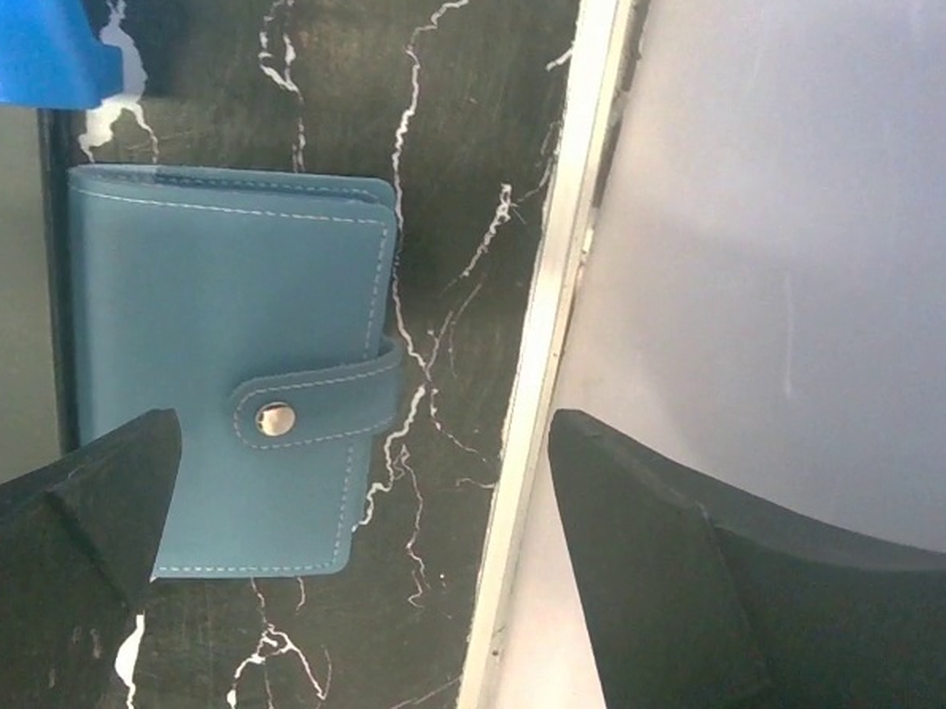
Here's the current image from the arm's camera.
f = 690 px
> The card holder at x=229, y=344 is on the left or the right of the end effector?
Left!
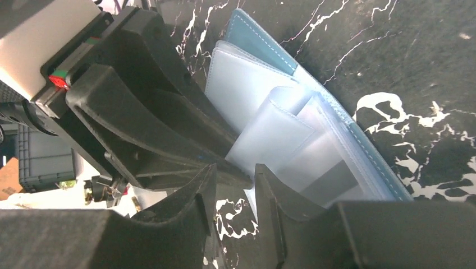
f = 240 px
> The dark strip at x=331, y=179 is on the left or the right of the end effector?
Right!
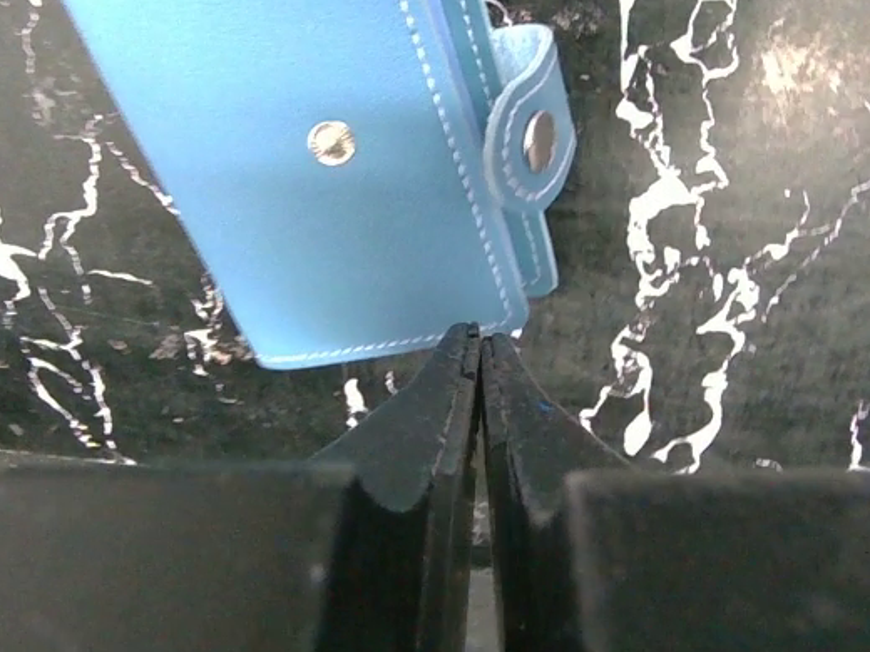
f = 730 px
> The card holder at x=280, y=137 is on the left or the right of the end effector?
Left!
